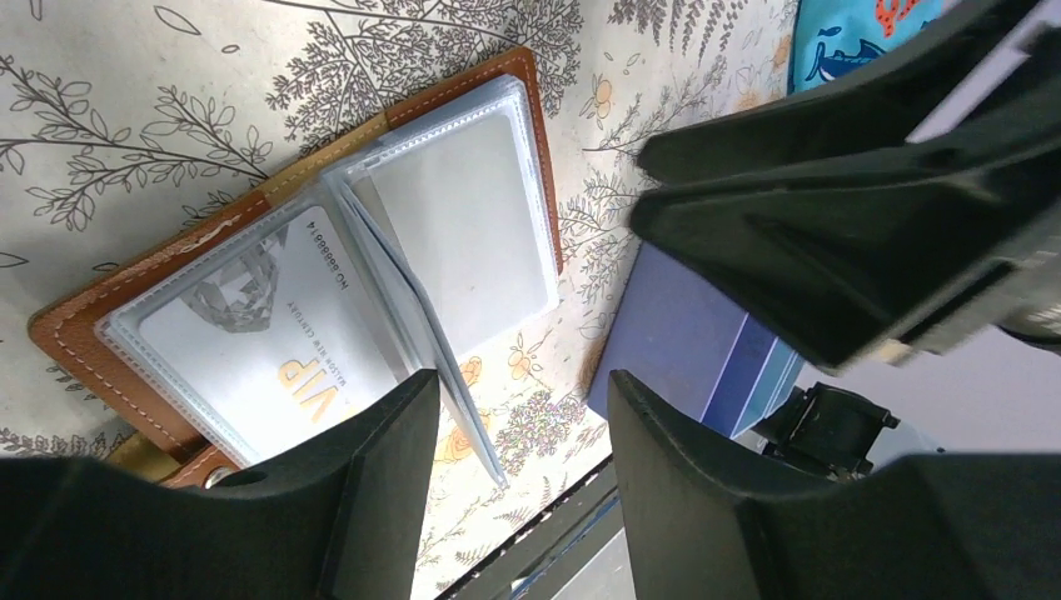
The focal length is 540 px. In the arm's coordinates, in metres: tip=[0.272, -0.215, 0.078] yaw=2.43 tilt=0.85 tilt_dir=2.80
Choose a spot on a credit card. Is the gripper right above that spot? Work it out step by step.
Credit card: at (269, 344)
Spot straight below the gripper: (386, 284)
Gap right in the image ≈ -0.046 m
Gap up in the image ≈ 0.006 m, ignoring height (the point only appears below the landing spot because of the viewpoint)
Image right, in the arm's axes = (cos(yaw), sin(yaw)) = (cos(2.43), sin(2.43)) = (-0.757, 0.653)
Image up, in the arm's axes = (-sin(yaw), cos(yaw)) = (-0.653, -0.757)
Move = gap right * image right + gap up * image up = -0.046 * (-0.757, 0.653) + 0.006 * (-0.653, -0.757) = (0.031, -0.035) m
Target = tip + move = (0.272, -0.215) + (0.031, -0.035) = (0.303, -0.250) m
Distance to move = sqrt(0.031^2 + (-0.035)^2) = 0.047 m
Lined up (within 0.02 m)? 0.047 >= 0.02, so no
